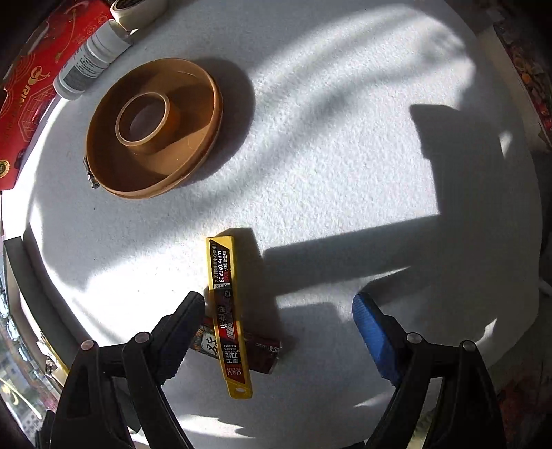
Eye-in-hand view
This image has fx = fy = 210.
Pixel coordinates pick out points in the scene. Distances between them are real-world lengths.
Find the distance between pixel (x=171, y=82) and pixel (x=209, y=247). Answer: 3.9 in
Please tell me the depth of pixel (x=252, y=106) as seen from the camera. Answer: 4.0 in
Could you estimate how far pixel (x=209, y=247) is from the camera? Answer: 4.2 in
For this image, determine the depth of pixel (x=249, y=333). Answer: 4.9 in
